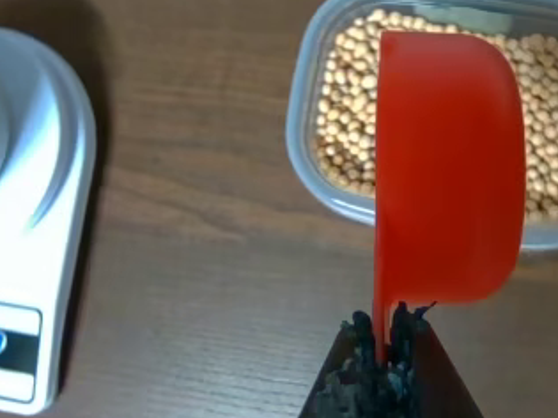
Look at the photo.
Tell me the distance between the camera and the point at (509, 337). Use centimetres. Roughly is fine.
31 cm
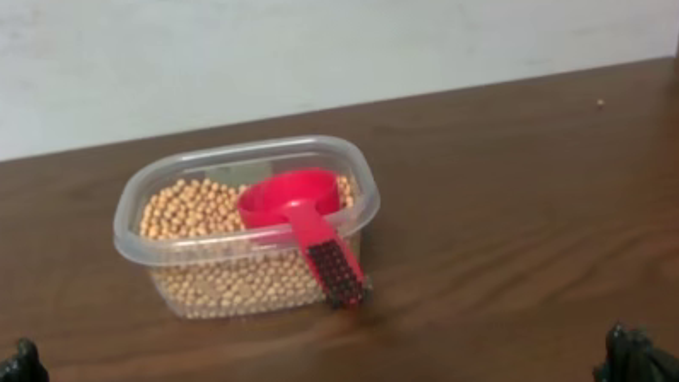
Tell me the distance between the camera and the point at (555, 84). Use centimetres. Roughly is fine.
63 cm
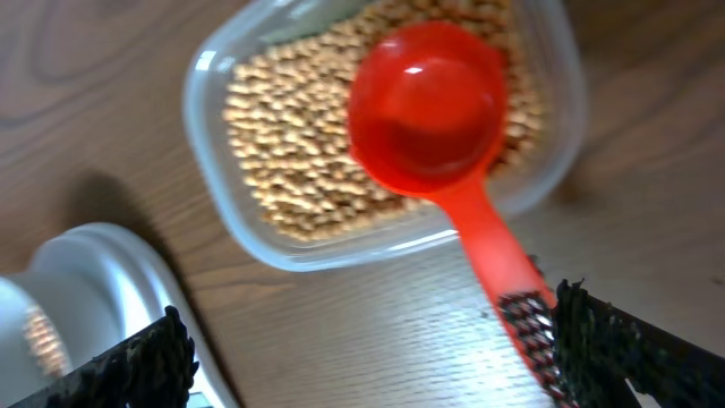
Tell me the distance between the camera and the point at (636, 111). Use centimetres. Roughly is fine.
17 cm
